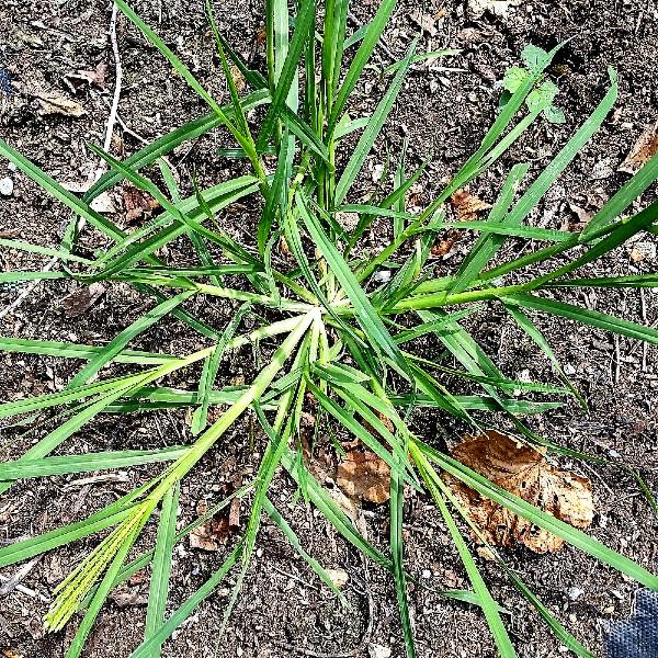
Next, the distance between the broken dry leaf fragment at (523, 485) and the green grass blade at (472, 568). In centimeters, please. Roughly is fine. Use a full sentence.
The segment joining the broken dry leaf fragment at (523, 485) and the green grass blade at (472, 568) has a length of 13 centimeters.

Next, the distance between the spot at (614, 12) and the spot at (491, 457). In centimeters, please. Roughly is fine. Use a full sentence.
The segment joining the spot at (614, 12) and the spot at (491, 457) has a length of 23 centimeters.

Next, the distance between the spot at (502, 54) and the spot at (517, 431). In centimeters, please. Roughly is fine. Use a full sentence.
The segment joining the spot at (502, 54) and the spot at (517, 431) has a length of 19 centimeters.

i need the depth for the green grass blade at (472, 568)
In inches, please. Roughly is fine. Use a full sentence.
The green grass blade at (472, 568) is at a depth of 16 inches.

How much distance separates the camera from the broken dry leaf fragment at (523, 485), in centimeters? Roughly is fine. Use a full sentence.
The broken dry leaf fragment at (523, 485) sits 53 centimeters from the camera.

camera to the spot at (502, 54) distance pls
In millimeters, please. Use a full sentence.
Relative to the camera, the spot at (502, 54) sits at a depth of 548 millimeters.

